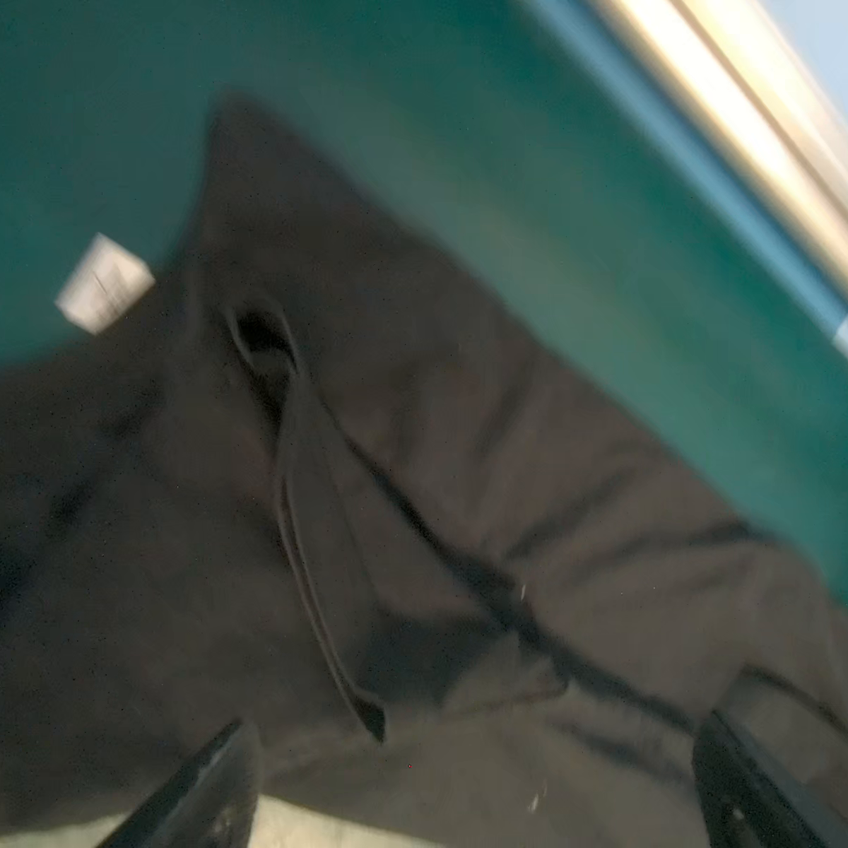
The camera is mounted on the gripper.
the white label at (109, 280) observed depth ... 18 centimetres
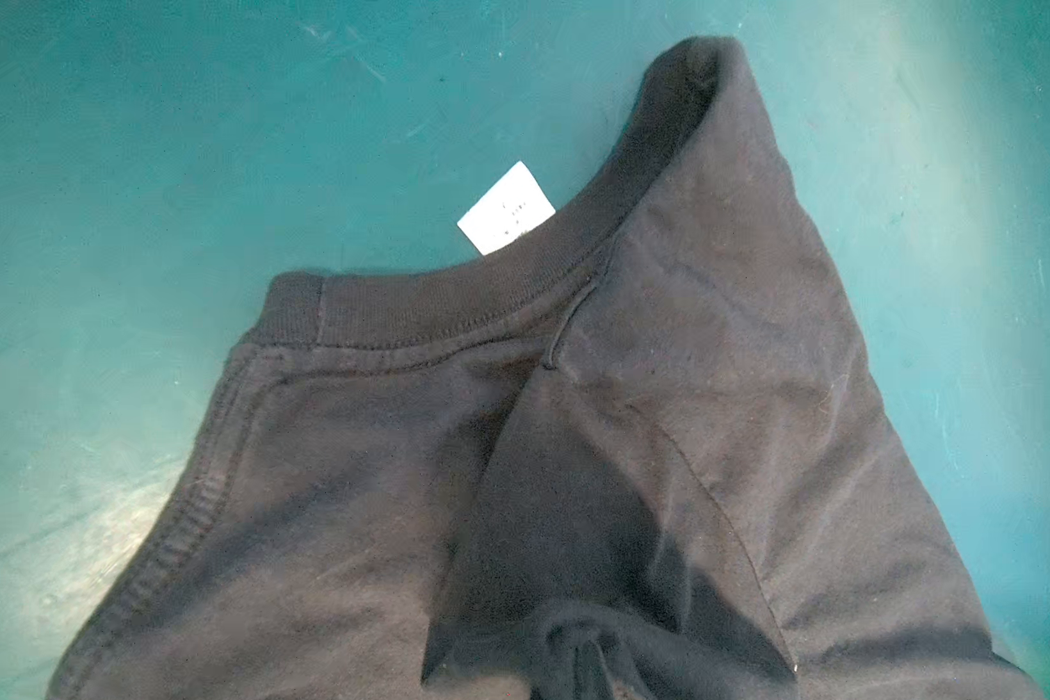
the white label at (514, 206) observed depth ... 15 centimetres
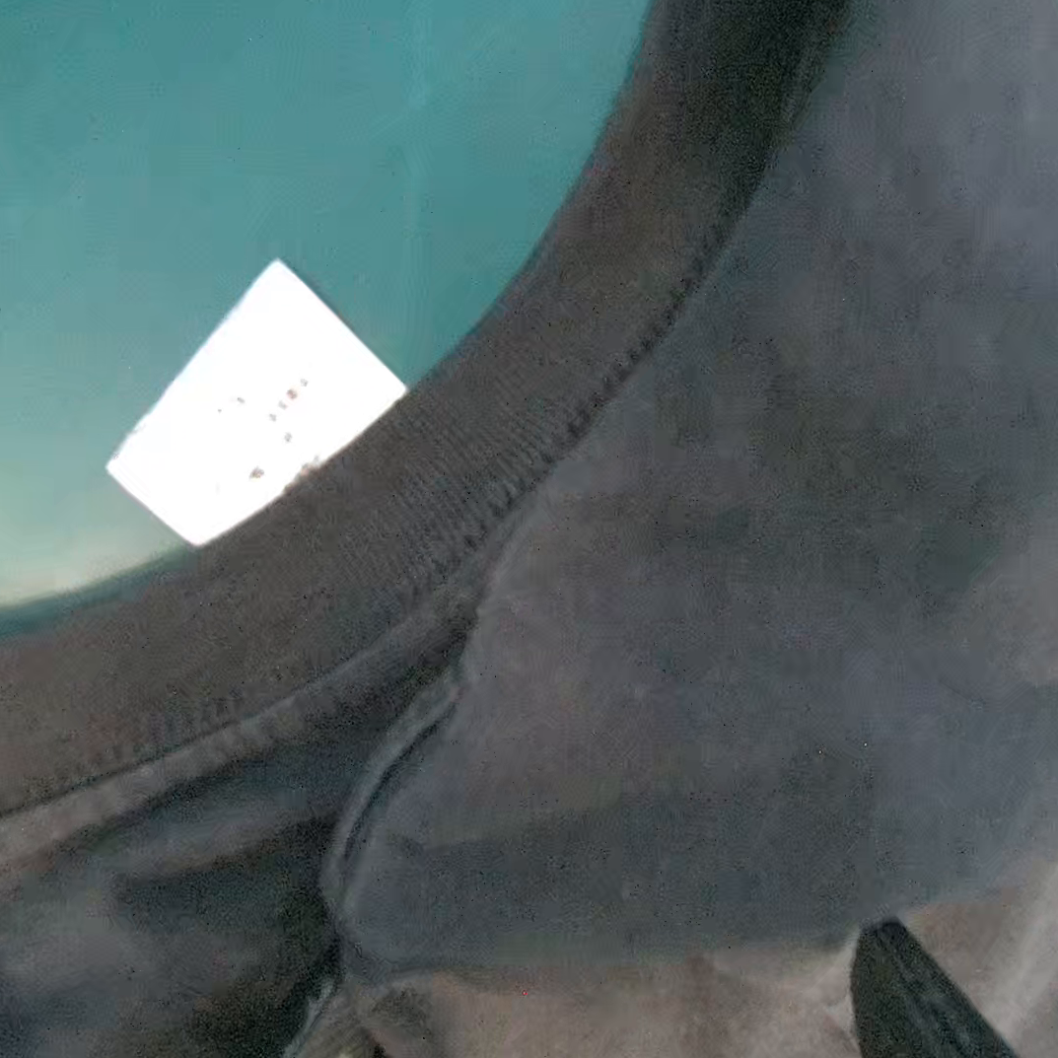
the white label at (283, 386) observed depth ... 8 centimetres
